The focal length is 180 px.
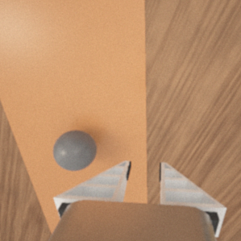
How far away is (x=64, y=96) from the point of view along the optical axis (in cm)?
26.8

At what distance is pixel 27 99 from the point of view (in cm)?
28.0

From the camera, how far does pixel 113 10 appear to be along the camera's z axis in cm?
21.5

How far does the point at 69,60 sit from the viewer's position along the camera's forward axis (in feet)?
0.809

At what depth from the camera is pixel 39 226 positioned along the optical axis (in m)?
0.399

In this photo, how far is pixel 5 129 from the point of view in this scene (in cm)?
30.9

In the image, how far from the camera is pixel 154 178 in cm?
30.2
